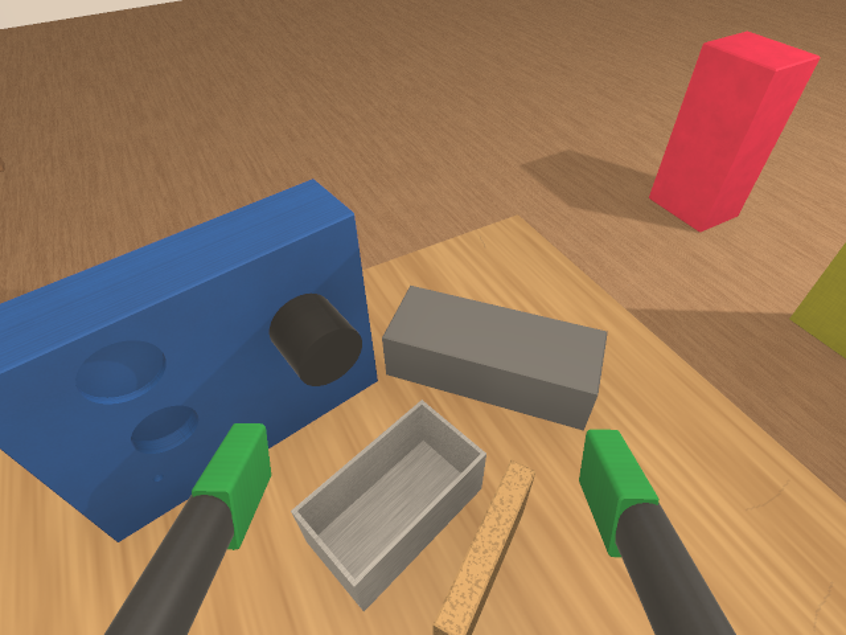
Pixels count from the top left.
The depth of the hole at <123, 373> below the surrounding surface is 0.3 cm.
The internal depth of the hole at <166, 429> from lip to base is 0.8 cm.
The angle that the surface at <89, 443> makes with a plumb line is 0°.
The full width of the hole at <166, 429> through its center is 2.6 cm.
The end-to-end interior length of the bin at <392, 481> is 7.0 cm.
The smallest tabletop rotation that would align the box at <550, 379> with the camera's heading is 69°.
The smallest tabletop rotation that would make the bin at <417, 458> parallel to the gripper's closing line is 46°.
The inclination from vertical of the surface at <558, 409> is 0°.
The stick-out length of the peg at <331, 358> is 2.6 cm.
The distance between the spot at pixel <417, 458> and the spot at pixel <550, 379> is 7.6 cm.
